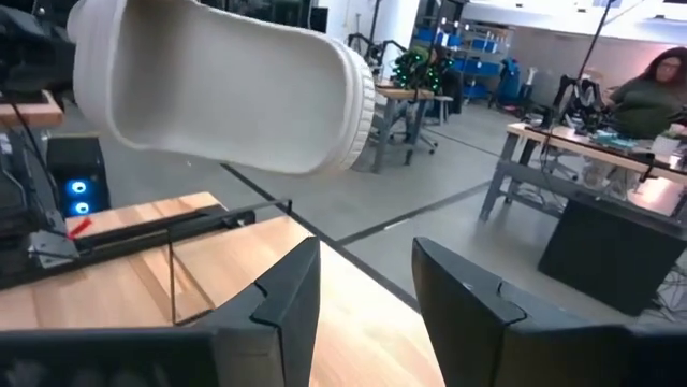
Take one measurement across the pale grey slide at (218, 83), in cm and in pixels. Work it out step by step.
Actual span ~ 17.3 cm
Edge pixels: (75, 60), (372, 109)
Span in the image = sqrt((372 - 75)**2 + (109 - 60)**2) = 301 px
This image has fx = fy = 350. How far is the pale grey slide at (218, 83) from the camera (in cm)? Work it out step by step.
Depth = focal length * actual span / span in the image = 350 * 17.3 / 301 = 20.1 cm
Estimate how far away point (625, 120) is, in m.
2.704
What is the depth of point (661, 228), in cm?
193.7
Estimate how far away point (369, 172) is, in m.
3.642
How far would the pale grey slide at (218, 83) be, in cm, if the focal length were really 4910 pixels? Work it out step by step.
Depth = focal length * actual span / span in the image = 4910 * 17.3 / 301 = 282.2 cm
